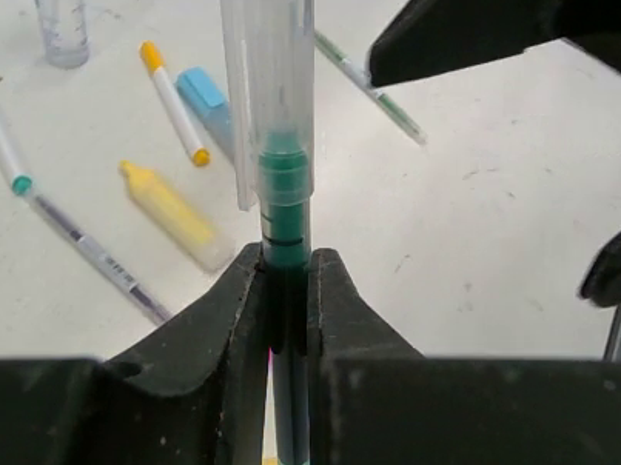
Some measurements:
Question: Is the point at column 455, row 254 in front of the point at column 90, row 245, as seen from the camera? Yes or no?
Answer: No

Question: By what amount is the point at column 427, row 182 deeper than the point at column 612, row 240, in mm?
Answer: 363 millimetres

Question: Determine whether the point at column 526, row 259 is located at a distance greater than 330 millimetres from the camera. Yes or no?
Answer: Yes

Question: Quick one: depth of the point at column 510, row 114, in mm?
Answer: 538 millimetres

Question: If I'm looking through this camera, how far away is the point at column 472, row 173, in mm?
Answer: 493 millimetres

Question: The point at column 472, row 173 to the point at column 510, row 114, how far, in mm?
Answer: 88 millimetres

